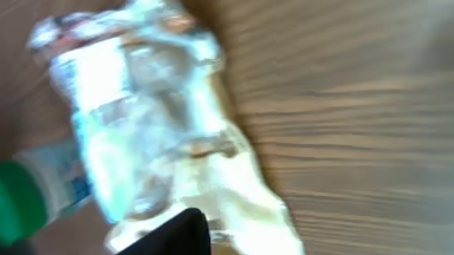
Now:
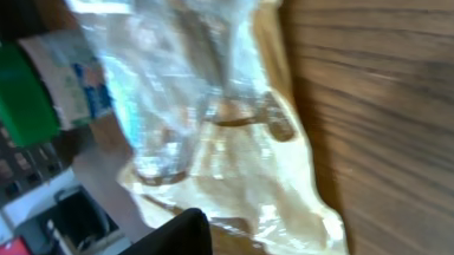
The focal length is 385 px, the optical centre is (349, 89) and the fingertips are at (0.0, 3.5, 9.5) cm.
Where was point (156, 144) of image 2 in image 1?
[143, 191]
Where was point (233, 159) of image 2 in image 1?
[205, 179]
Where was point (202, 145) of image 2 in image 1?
[183, 174]
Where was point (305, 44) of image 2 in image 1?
[241, 91]
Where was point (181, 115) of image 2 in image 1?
[161, 162]
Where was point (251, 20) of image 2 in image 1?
[203, 85]
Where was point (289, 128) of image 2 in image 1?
[237, 146]
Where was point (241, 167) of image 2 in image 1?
[210, 184]
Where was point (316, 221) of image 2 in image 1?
[267, 207]
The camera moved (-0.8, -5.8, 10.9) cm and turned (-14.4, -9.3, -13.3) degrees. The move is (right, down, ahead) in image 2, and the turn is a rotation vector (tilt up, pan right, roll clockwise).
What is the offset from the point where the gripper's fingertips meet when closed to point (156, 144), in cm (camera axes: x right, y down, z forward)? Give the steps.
Same point in image 1: (143, 191)
Lens distortion: small
Without the rotation = (143, 191) rotated by (14.4, 9.3, 13.3) degrees = (215, 51)
Parallax in y = 51 - 144 = -93 px
Pixels from centre = 51 - 89 = -38 px
Depth = (focal length * move down - pixels from centre * move ahead) / parallax = (385 * (-5.8) - (-38) * 10.9) / (-93) = (-2233 - (-414.2)) / (-93) = -1818.8 / (-93) = 19.6 cm
Right of the camera = (x - centre x) * depth / focal length = (156 - 349) * 19.6 / 385 = -9.8 cm
Down from the camera = (y - centre y) * depth / focal length = (144 - 89) * 19.6 / 385 = 2.8 cm
Offset = (right, down, depth) - fingertips = (-9.8, 2.8, 19.6) - (0.0, 3.5, 9.5) = (-9.8, -0.7, 10.1) cm
Between the fingers? no
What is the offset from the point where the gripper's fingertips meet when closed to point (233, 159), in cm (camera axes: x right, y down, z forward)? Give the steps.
Same point in image 1: (205, 179)
Lens distortion: small
Without the rotation = (205, 179) rotated by (14.4, 9.3, 13.3) degrees = (269, 53)
Parallax in y = 53 - 159 = -106 px
Pixels from centre = 53 - 89 = -36 px
Depth = (focal length * move down - pixels from centre * move ahead) / parallax = (385 * (-5.8) - (-36) * 10.9) / (-106) = (-2233 - (-392.4)) / (-106) = -1840.6 / (-106) = 17.4 cm
Right of the camera = (x - centre x) * depth / focal length = (233 - 349) * 17.4 / 385 = -5.2 cm
Down from the camera = (y - centre y) * depth / focal length = (159 - 89) * 17.4 / 385 = 3.2 cm
Offset = (right, down, depth) - fingertips = (-5.2, 3.2, 17.4) - (0.0, 3.5, 9.5) = (-5.2, -0.3, 7.9) cm
Between the fingers? no
